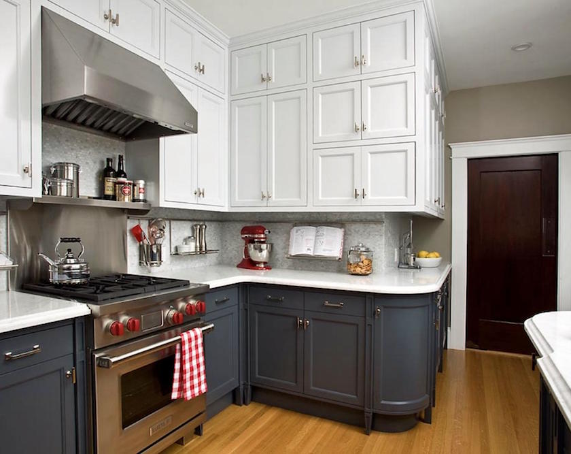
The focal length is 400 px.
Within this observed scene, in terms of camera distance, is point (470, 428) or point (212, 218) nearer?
point (470, 428)

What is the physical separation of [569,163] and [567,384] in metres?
3.73

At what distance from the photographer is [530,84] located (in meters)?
4.04

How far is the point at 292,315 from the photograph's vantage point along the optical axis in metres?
2.68

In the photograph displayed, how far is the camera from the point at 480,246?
4230mm

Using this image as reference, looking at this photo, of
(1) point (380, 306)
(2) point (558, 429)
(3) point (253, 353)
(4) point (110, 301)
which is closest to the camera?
(2) point (558, 429)

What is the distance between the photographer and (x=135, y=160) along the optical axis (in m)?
2.67

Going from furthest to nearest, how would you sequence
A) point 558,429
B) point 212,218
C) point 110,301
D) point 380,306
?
point 212,218, point 380,306, point 110,301, point 558,429

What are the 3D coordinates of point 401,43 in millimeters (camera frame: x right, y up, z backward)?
(760, 1199, -2641)

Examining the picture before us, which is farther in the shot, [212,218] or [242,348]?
[212,218]

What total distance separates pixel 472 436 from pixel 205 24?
3.28m

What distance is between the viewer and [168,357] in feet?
6.95

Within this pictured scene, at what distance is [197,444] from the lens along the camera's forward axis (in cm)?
233

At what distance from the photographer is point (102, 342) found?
1.76 meters

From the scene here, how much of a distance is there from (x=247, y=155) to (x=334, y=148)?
737mm

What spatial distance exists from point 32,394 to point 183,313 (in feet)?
2.59

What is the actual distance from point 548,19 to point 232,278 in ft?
9.49

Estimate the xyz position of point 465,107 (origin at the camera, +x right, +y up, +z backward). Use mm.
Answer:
(1918, 1272, -4281)

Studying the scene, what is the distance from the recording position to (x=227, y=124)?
3248mm

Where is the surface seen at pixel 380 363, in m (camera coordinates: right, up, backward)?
(0.57, -0.83, -2.43)

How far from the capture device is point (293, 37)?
2996mm

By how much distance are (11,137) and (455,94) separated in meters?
4.10

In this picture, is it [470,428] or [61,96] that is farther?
[470,428]
